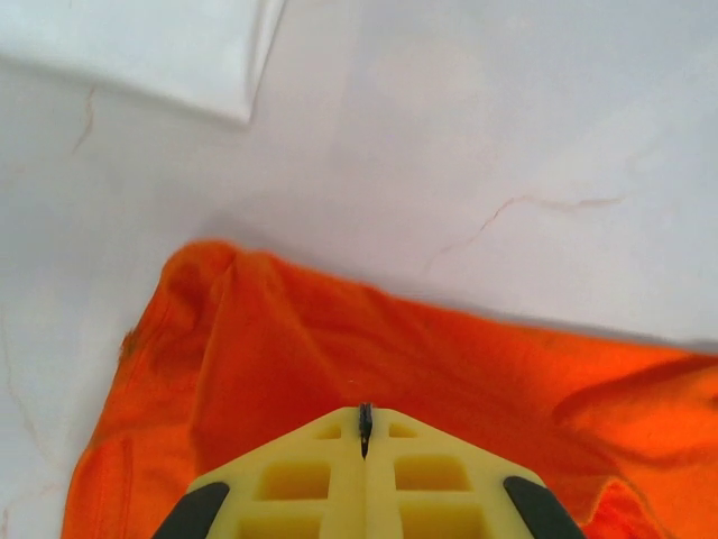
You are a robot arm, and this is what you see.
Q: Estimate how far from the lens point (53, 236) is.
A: Around 19.8 cm.
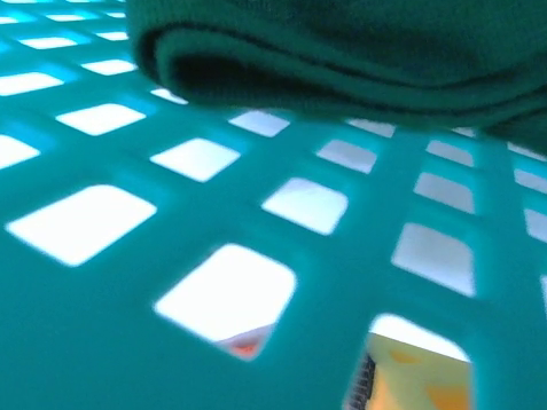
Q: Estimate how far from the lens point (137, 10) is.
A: Around 7.6 cm.
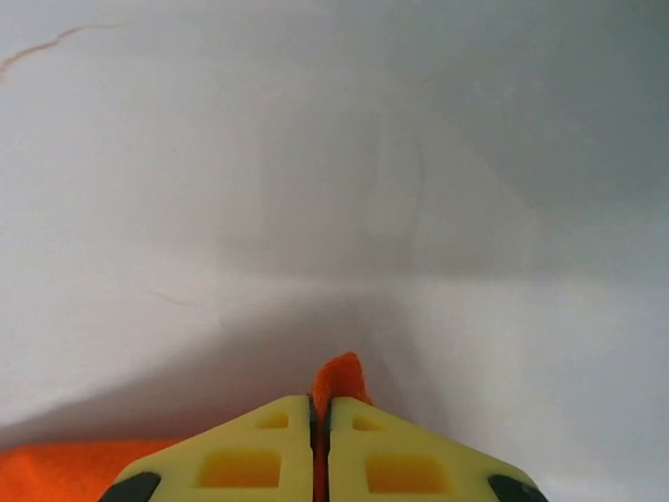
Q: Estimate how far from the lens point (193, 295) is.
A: Around 12.3 cm.
